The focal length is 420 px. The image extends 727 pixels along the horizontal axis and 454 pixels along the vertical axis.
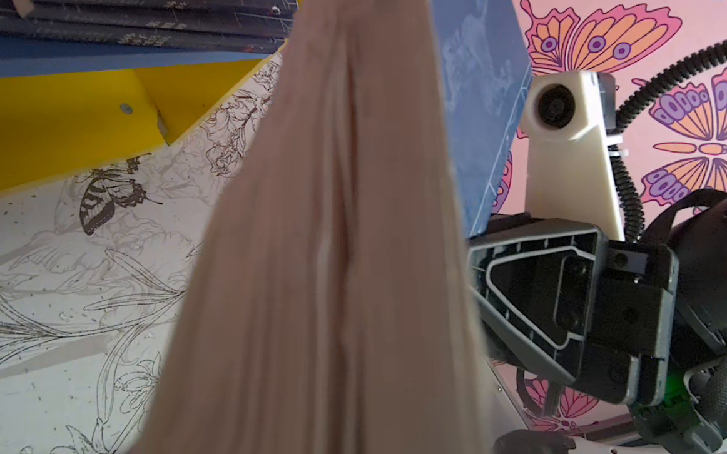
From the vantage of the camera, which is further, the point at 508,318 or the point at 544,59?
the point at 544,59

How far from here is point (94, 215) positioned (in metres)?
0.315

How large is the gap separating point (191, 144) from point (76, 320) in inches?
7.42

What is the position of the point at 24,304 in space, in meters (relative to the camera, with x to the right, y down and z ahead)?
(-0.201, 0.041, 0.263)

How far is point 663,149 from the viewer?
0.552m

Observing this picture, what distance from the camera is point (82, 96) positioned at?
33.1cm

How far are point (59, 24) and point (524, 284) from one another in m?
0.221

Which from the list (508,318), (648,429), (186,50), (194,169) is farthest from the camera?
(194,169)

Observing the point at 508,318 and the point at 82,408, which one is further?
the point at 82,408

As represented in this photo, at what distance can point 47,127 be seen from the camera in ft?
0.989

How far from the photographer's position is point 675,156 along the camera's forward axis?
1.802 ft

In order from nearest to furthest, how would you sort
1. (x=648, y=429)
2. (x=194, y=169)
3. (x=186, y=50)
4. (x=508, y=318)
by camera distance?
(x=508, y=318) < (x=186, y=50) < (x=648, y=429) < (x=194, y=169)

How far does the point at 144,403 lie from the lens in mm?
295

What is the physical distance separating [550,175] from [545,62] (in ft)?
1.401

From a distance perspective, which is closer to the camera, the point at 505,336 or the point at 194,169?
the point at 505,336

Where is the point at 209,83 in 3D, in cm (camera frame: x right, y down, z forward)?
(-13.1, -11.6, 35.6)

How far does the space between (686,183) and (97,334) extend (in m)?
0.685

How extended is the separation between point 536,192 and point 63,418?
11.45 inches

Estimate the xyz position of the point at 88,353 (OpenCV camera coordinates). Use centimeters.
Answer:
(-17.2, 7.3, 28.0)

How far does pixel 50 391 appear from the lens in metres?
0.258

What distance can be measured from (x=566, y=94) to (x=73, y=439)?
32.2 centimetres

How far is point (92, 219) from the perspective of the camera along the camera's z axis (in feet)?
1.025

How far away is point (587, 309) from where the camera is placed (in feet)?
0.602
